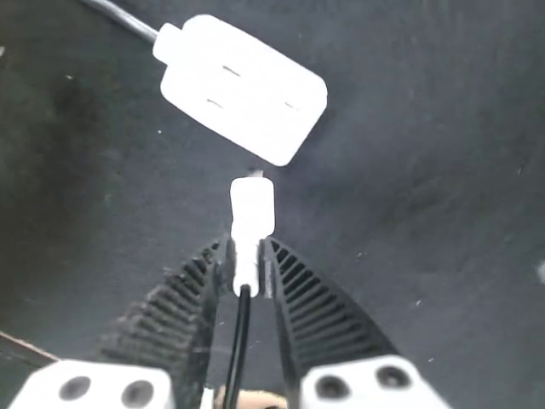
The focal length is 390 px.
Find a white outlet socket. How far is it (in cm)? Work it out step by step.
Position in the image: (243, 89)
Opposite edges: (157, 38), (310, 130)
Span in pixels = sqrt((310 - 157)**2 + (130 - 38)**2) = 179 px
Real span ~ 5.7 cm
Depth = focal length * real span / span in pixels = 390 * 5.7 / 179 = 12.4 cm
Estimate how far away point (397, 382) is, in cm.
7.5
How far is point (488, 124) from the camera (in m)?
0.141
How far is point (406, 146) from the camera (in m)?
0.147
